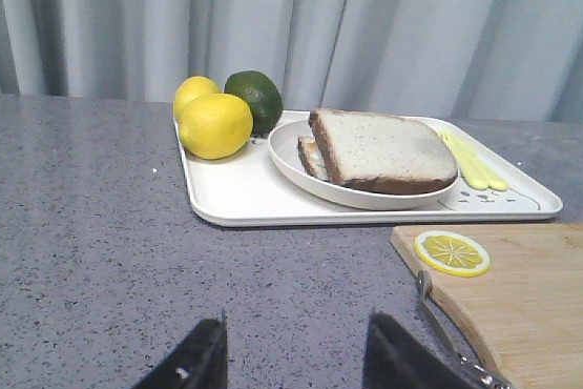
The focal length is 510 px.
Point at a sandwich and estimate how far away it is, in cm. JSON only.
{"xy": [363, 151], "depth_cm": 48.5}
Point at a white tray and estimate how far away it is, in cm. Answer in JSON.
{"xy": [241, 189], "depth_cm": 48.2}
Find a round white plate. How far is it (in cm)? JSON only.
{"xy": [283, 141], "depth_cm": 57.4}
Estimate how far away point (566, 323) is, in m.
0.35
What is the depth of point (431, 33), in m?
0.76
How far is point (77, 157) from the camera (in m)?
0.50
